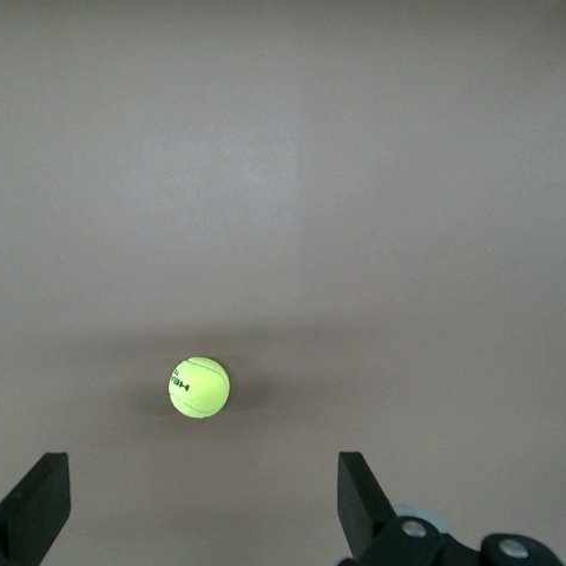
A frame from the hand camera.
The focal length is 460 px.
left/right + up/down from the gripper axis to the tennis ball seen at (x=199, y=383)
The gripper should go 2.5 cm to the left and 6.4 cm down.
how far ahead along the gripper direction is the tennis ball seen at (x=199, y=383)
30.6 cm forward.
